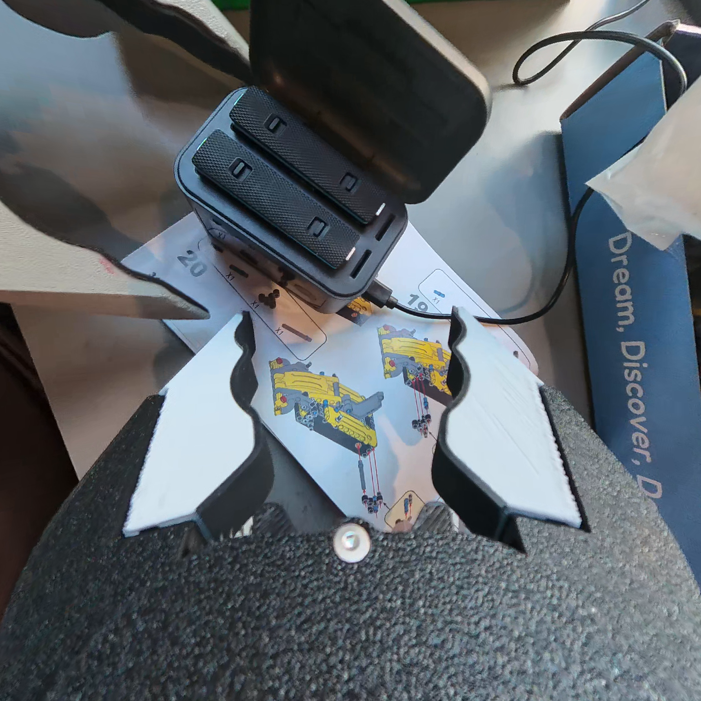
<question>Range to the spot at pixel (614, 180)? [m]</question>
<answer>The camera is 0.121 meters from the spot at pixel (614, 180).</answer>
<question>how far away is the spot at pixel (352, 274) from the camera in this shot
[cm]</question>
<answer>Around 11.4 centimeters.</answer>
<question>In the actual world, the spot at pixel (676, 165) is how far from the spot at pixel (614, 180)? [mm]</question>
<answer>roughly 18 millimeters</answer>
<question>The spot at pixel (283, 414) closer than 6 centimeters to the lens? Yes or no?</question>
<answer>no</answer>
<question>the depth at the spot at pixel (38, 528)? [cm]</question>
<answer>Roughly 15.7 centimeters.</answer>
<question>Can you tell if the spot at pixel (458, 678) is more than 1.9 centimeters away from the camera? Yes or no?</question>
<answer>yes</answer>
